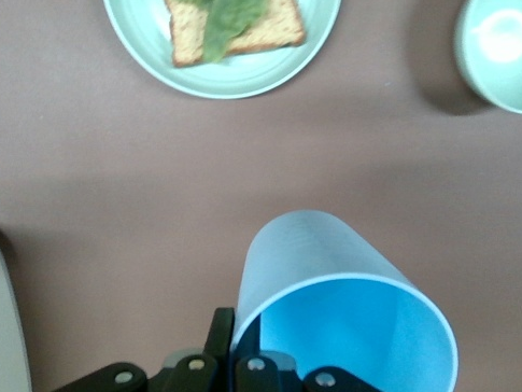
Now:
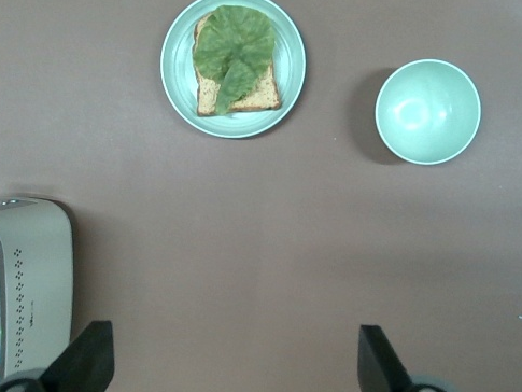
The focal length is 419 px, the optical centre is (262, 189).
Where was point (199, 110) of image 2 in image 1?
[176, 58]
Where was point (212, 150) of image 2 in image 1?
[203, 119]
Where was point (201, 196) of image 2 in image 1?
[195, 190]
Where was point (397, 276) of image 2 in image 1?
[478, 269]
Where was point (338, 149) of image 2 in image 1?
[394, 99]
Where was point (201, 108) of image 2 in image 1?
[180, 54]
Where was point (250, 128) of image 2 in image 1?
[259, 80]
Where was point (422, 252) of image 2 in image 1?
[512, 234]
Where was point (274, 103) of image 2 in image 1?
[297, 36]
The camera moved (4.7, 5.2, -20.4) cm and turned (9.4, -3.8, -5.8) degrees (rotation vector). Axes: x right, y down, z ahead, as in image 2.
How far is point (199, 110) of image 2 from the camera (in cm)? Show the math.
Same point in image 1: (176, 58)
Lens distortion: small
Corrected for the turn = (176, 58) rotated by (-9.4, 3.8, 5.8) degrees = (217, 125)
Parallax in x = 217 - 199 = 18 px
Pixels from centre = 217 - 262 = -45 px
Depth = (focal length · move right - pixels from centre · move ahead) / parallax = (419 · 4.7 - (-45) · (-20.4)) / 18 = (1969.3 - 918) / 18 = 1051.3 / 18 = 58.4 cm
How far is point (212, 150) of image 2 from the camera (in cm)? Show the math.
Same point in image 1: (203, 119)
Lens distortion: small
Corrected for the turn = (203, 119) rotated by (-9.4, 3.8, 5.8) degrees = (236, 184)
Parallax in y = 184 - 150 = 34 px
Pixels from centre = 184 - 189 = -5 px
Depth = (focal length · move down - pixels from centre · move ahead) / parallax = (419 · 5.2 - (-5) · (-20.4)) / 34 = (2178.8 - 102) / 34 = 2076.8 / 34 = 61.1 cm
